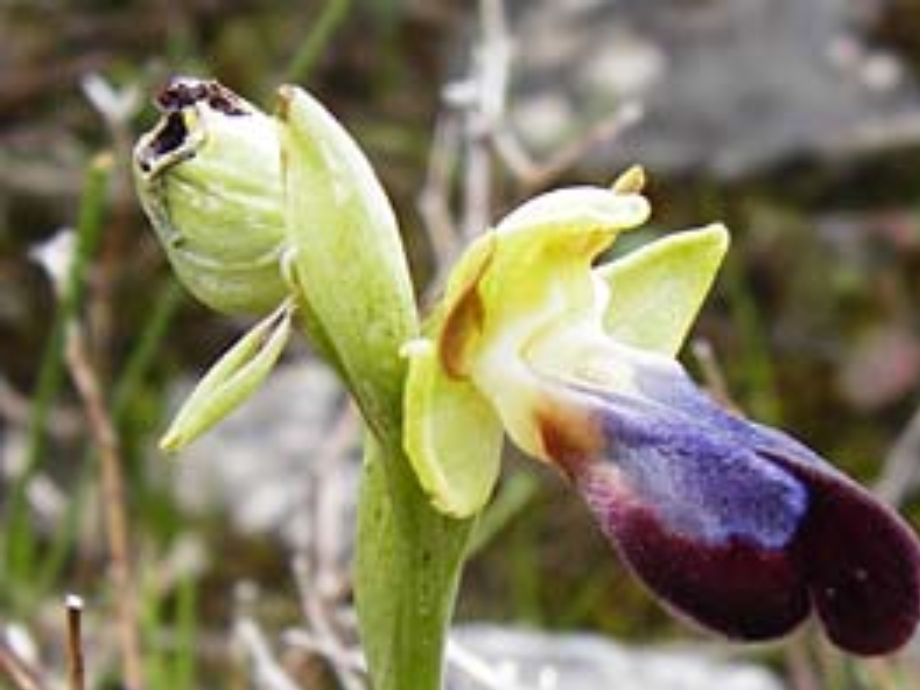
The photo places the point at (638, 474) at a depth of 200 mm.
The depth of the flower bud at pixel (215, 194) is 202 mm.
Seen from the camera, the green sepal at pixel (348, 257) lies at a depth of 201 mm.
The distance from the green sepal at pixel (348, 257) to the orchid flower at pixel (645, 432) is 19 mm.
